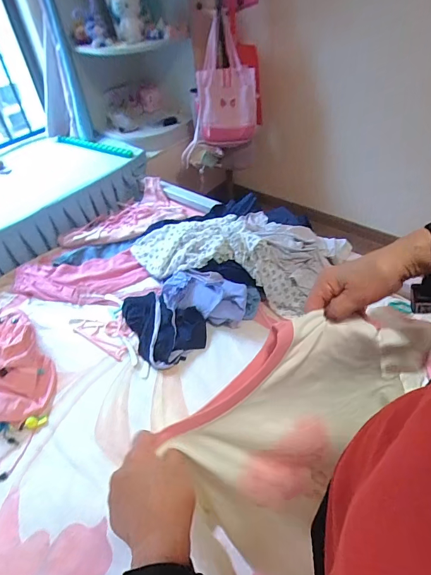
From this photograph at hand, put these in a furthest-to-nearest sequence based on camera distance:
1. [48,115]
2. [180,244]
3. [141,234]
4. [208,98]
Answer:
[48,115] > [208,98] > [141,234] > [180,244]

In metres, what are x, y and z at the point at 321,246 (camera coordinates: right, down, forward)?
(0.378, -0.146, 1.275)

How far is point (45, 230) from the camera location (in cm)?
156.7

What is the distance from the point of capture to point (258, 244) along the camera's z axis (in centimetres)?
118.1

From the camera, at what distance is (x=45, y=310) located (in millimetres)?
1283

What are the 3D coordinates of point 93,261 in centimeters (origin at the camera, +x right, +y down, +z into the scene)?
(-48.6, -10.2, 142.6)

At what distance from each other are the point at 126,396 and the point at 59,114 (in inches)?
70.03

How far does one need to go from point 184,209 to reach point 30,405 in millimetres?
1073

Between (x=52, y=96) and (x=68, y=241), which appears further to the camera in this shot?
(x=52, y=96)

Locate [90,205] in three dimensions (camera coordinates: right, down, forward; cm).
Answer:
(-60.8, -39.6, 172.8)

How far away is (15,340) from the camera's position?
1.053 meters

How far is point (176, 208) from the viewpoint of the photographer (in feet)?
5.662

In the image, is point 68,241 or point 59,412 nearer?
point 59,412

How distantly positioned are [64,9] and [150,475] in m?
2.219

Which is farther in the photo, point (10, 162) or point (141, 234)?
point (10, 162)

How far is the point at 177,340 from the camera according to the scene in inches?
43.81

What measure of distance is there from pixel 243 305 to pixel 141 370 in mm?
373

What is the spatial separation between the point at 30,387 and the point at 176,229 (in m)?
0.759

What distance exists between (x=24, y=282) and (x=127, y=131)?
1139 millimetres

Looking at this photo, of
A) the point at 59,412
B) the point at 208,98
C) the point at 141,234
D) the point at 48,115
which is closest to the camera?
the point at 59,412

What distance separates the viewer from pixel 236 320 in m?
1.134

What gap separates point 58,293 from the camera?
4.413 ft

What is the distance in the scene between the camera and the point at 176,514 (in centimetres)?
30.0
